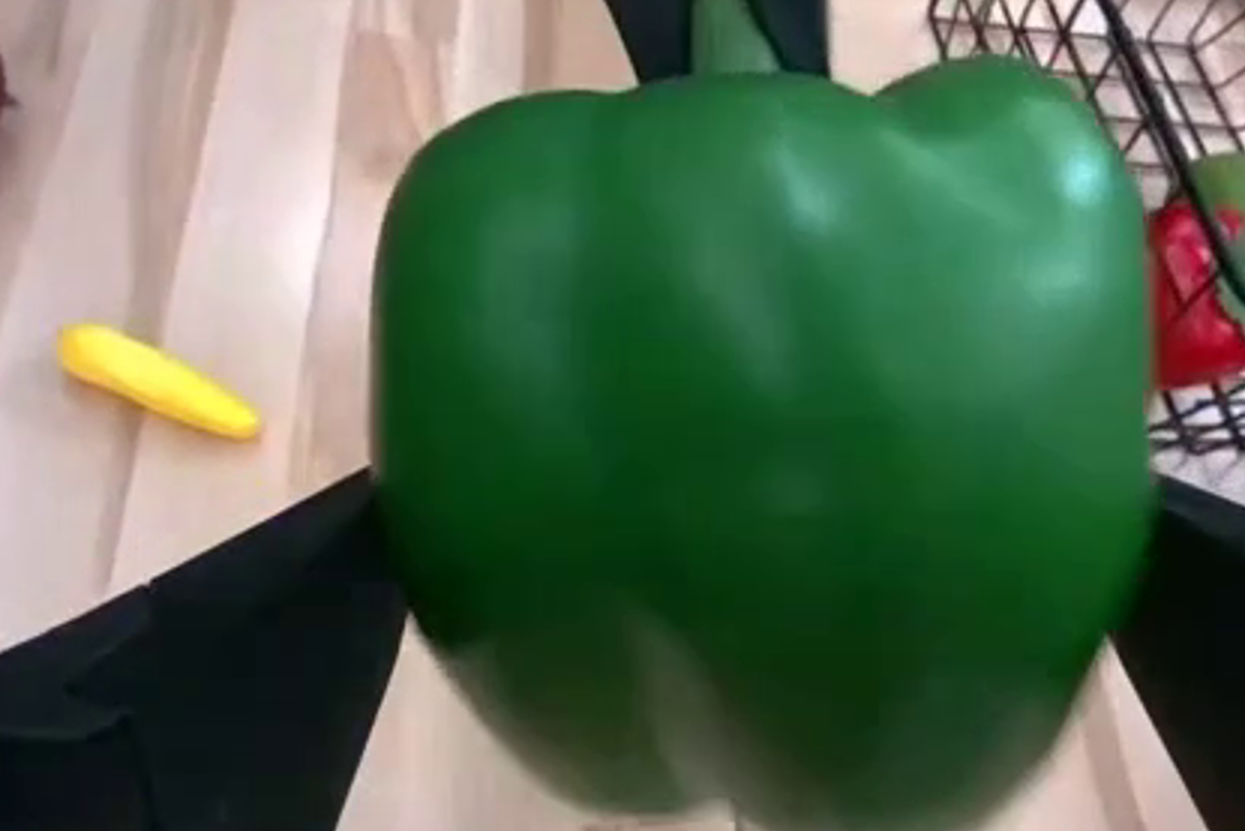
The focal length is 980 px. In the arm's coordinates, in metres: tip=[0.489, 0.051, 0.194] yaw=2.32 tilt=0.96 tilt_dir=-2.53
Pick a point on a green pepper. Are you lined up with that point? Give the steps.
Green pepper: at (763, 289)
Going straight down, the gripper lands at: (777, 514)
Gap right in the image ≈ -0.013 m
Gap up in the image ≈ -0.001 m
Image right, in the arm's axes = (cos(yaw), sin(yaw)) = (cos(2.32), sin(2.32)) = (-0.681, 0.732)
Image up, in the arm's axes = (-sin(yaw), cos(yaw)) = (-0.732, -0.681)
Move = gap right × image right + gap up × image up = -0.013 × (-0.681, 0.732) + (-0.001) × (-0.732, -0.681) = (0.010, -0.009) m
New position = tip + move = (0.489, 0.051) + (0.010, -0.009) = (0.499, 0.042) m
Distance to move = √(0.010² + (-0.009)²) = 0.013 m
Lined up (within 0.02 m)? 0.013 < 0.02, so yes
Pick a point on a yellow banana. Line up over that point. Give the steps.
Yellow banana: at (109, 358)
Going straight down, the gripper lands at: (777, 514)
Gap right in the image ≈ -0.150 m
Gap up in the image ≈ 0.111 m
Image right, in the arm's axes = (cos(yaw), sin(yaw)) = (cos(2.32), sin(2.32)) = (-0.681, 0.732)
Image up, in the arm's axes = (-sin(yaw), cos(yaw)) = (-0.732, -0.681)
Move = gap right × image right + gap up × image up = -0.150 × (-0.681, 0.732) + 0.111 × (-0.732, -0.681) = (0.021, -0.185) m
New position = tip + move = (0.489, 0.051) + (0.021, -0.185) = (0.510, -0.134) m
Distance to move = √(0.021² + (-0.185)²) = 0.186 m
Lined up to begin with (within 0.02 m)? 0.186 ≥ 0.02, so no
